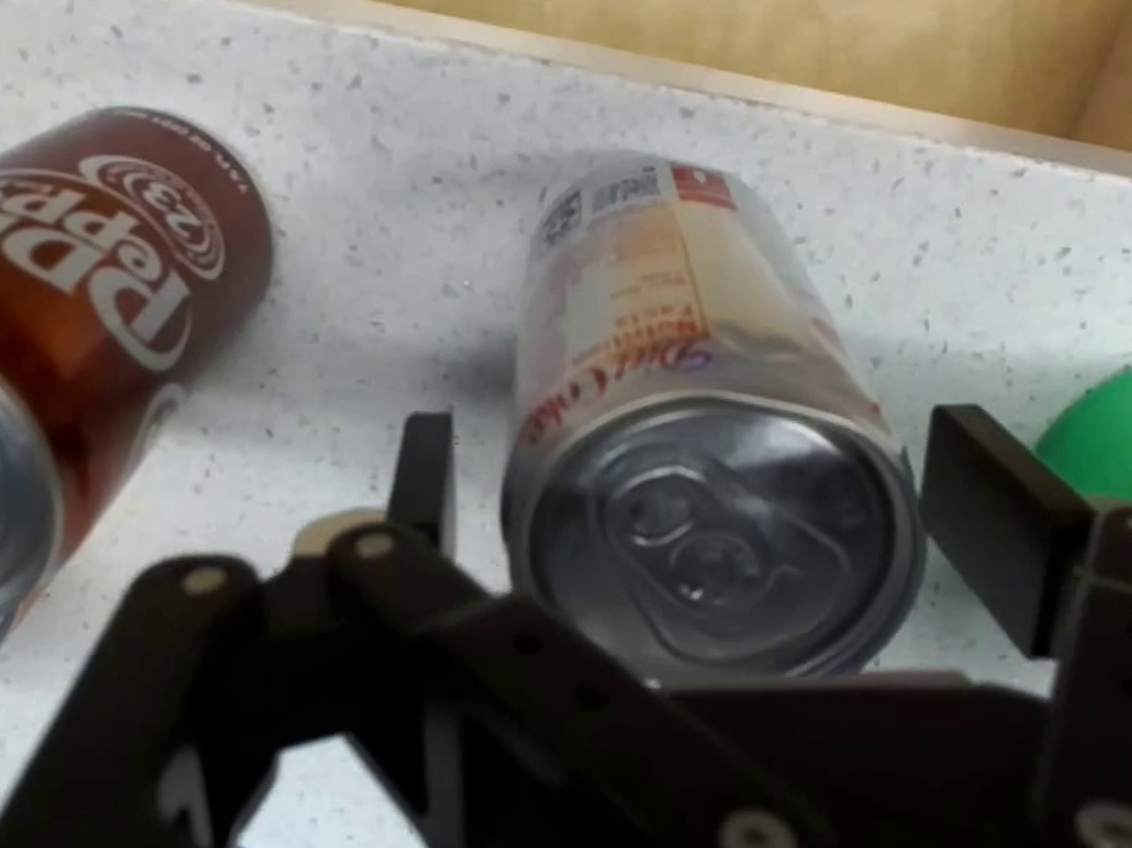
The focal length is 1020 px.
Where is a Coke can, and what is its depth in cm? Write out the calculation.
Position in the image: (685, 314)
Edge pixels: (514, 405), (898, 441)
Span in pixels = √((898 - 514)² + (441 - 405)²) = 386 px
True span ≈ 5.4 cm
Depth = focal length × true span / span in pixels = 1020 × 5.4 / 386 = 14.3 cm
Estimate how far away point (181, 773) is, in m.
0.087
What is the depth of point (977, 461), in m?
0.147
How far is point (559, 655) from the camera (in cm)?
9.2
